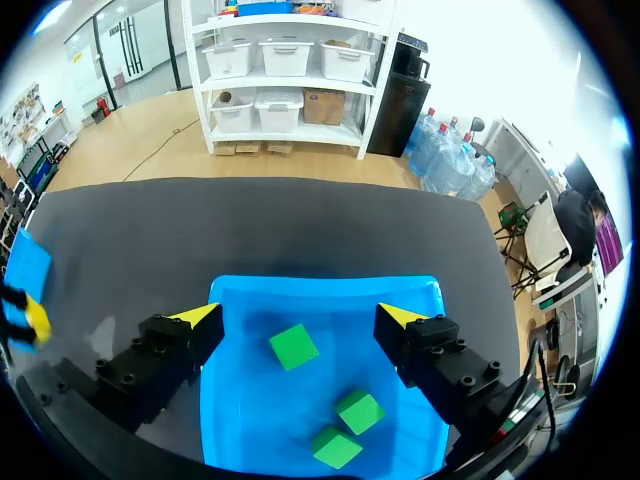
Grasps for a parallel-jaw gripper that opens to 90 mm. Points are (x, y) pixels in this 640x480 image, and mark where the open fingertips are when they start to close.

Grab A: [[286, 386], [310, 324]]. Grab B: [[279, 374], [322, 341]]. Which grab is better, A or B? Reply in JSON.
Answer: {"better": "B", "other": "blocked"}

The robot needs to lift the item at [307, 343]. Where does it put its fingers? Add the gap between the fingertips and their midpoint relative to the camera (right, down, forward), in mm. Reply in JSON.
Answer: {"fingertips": [[271, 358], [315, 337]], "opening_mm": 44, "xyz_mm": [-12, 99, 164]}

